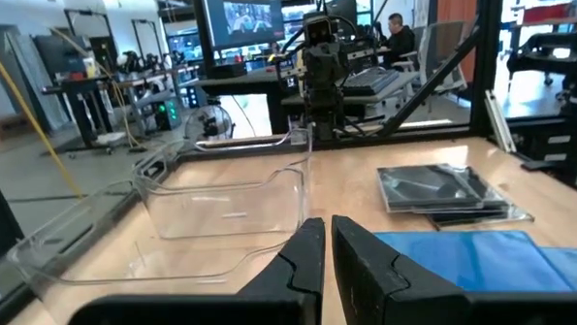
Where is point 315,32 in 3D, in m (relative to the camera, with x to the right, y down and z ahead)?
(0.049, -0.233, 0.569)

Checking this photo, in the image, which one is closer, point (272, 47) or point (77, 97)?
point (272, 47)

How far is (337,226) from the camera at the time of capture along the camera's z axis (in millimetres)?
94

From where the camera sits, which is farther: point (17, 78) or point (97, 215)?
point (17, 78)

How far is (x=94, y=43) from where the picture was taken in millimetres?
3832

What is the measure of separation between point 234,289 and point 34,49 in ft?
15.635

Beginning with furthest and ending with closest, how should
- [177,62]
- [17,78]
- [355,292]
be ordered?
[177,62]
[17,78]
[355,292]

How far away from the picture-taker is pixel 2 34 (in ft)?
11.826

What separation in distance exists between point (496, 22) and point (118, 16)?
15.894 ft

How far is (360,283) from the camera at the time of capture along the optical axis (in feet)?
0.239

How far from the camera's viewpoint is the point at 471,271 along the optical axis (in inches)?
11.02

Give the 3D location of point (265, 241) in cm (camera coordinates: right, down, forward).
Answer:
(-3.2, 10.9, 43.2)

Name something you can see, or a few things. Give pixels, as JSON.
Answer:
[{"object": "clear bin", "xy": [225, 200]}]

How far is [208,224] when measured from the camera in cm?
48.6

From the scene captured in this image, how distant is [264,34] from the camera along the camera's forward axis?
1.522 m

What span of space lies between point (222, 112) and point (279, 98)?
2477mm

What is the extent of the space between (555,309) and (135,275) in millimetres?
438

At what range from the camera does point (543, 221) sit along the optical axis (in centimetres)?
39.2
